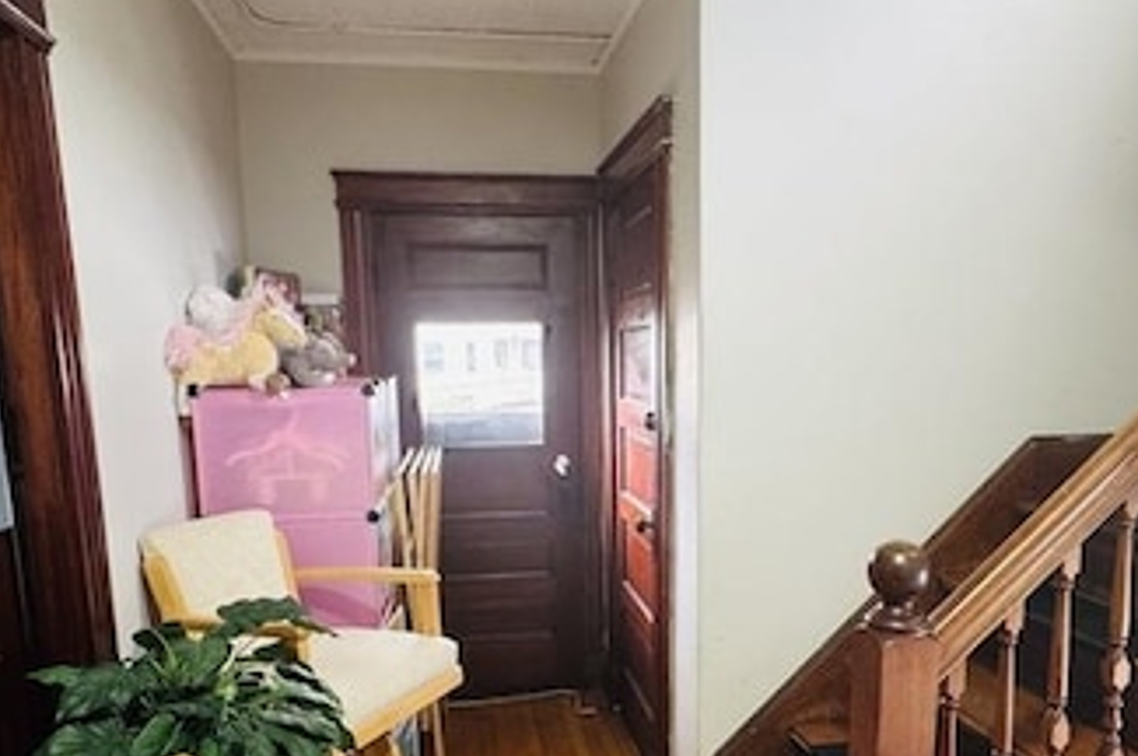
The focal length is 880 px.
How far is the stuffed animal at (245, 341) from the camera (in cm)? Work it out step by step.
Opposite edges: (166, 337), (308, 336)
Physical span ~ 37.4 cm
Apparent span = sqrt((308 - 166)**2 + (337 - 336)**2) = 142 px
Depth = focal length * physical span / apparent span = 880 * 37.4 / 142 = 231.8 cm
